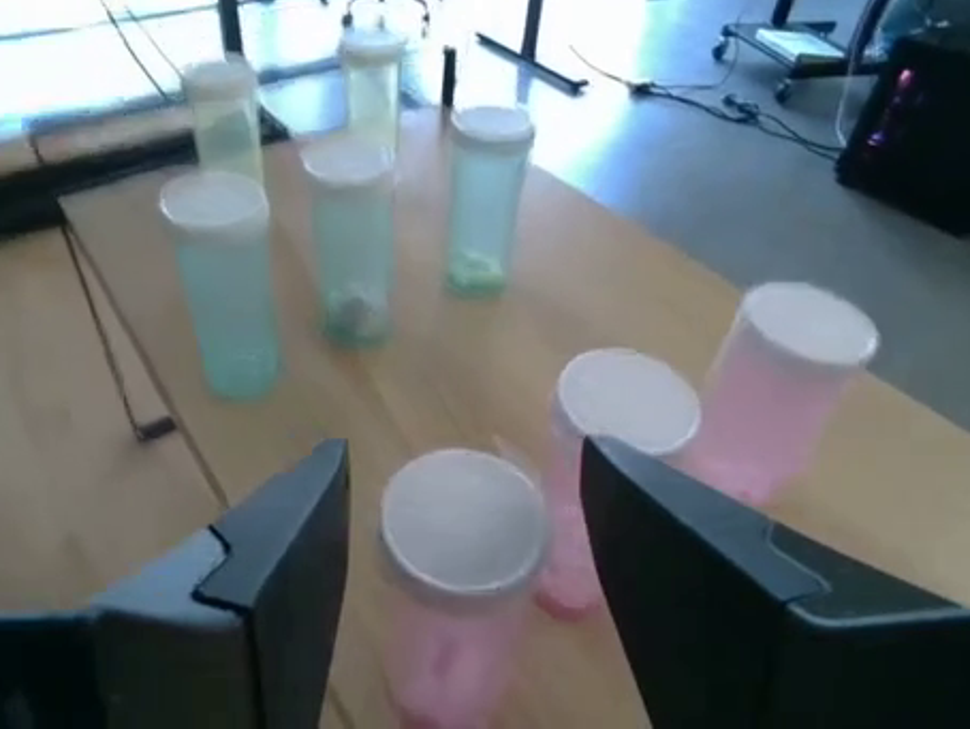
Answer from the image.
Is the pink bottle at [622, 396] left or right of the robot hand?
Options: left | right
right
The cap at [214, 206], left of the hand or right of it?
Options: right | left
left
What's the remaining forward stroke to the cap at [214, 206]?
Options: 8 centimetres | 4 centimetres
8 centimetres
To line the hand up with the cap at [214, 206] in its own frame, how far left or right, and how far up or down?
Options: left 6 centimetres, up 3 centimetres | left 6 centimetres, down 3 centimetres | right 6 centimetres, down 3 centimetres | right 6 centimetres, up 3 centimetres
left 6 centimetres, up 3 centimetres
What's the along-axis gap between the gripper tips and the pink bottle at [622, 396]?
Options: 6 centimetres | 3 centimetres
3 centimetres
